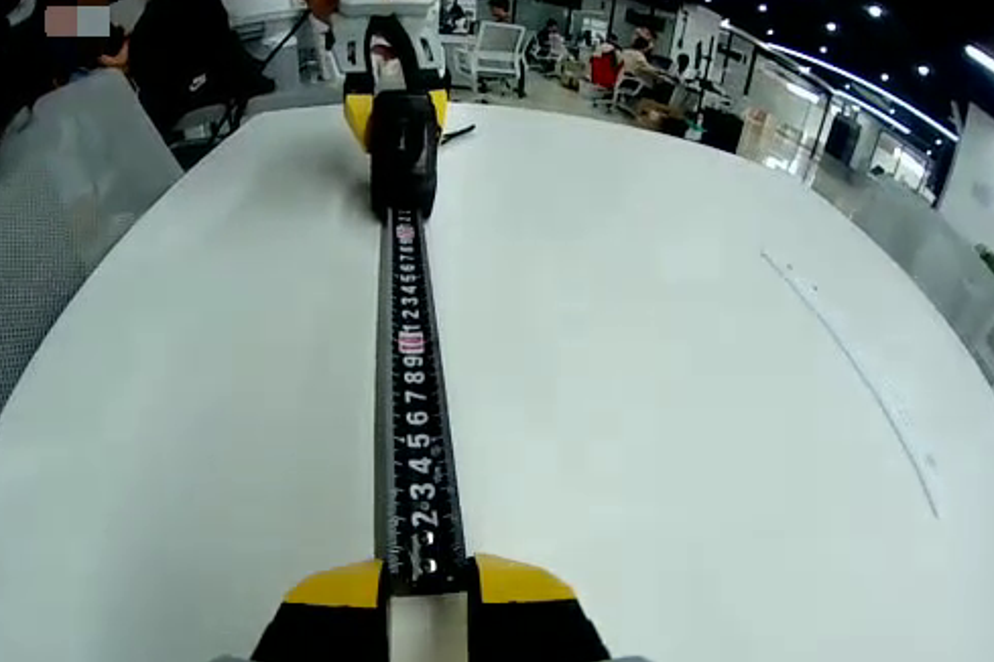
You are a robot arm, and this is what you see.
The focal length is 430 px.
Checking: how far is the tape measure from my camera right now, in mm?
119 mm.
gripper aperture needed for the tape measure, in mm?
25 mm.
